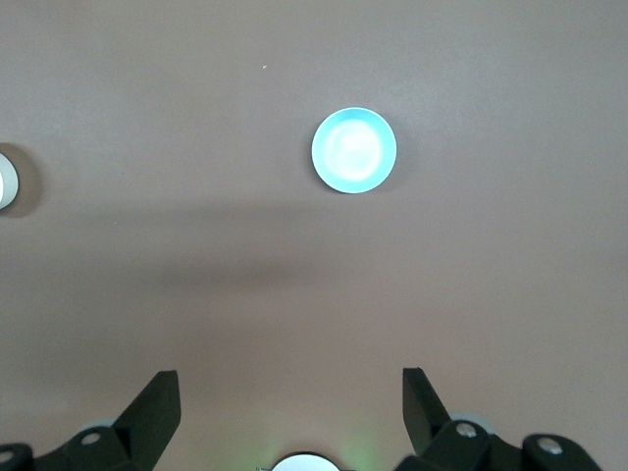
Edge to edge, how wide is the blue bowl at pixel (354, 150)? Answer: about 5 inches
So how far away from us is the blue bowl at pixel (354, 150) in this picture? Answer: about 23 inches
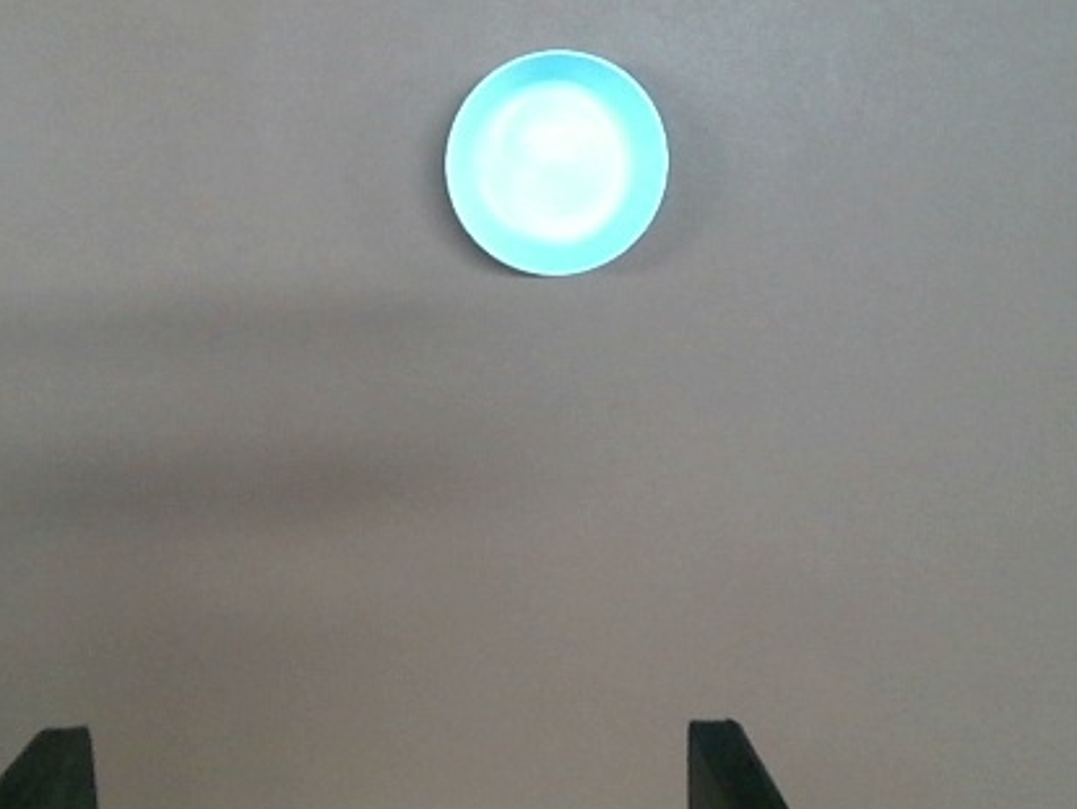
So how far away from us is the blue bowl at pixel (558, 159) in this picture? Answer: about 23 inches
